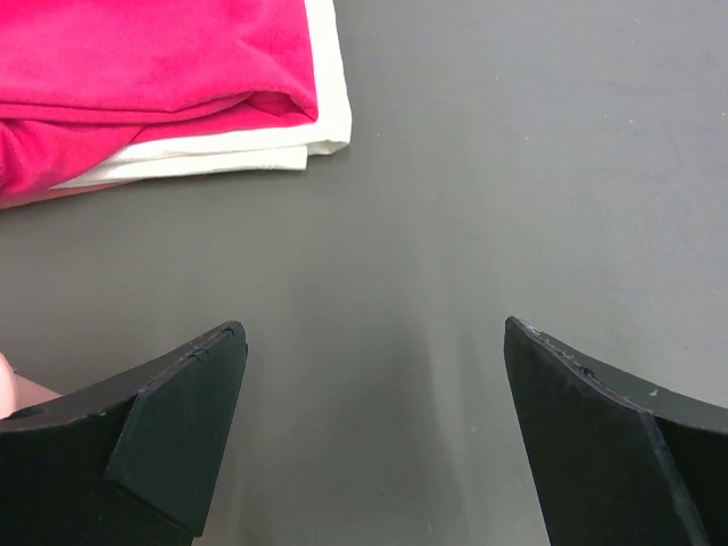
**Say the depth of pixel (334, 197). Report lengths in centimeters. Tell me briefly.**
Around 23.0 centimeters.

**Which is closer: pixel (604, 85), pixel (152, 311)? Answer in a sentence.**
Pixel (152, 311) is closest.

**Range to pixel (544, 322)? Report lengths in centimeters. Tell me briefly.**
Close to 20.2 centimeters.

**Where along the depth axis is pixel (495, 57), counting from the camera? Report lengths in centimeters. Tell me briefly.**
Approximately 27.9 centimeters.

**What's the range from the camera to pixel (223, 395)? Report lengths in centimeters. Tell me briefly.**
Around 12.7 centimeters.

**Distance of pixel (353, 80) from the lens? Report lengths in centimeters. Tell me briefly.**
Close to 26.8 centimeters.

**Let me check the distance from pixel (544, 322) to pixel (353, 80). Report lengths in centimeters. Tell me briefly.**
Around 17.8 centimeters.

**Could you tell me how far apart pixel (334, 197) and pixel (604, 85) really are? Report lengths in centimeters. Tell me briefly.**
Around 18.3 centimeters, point to point.

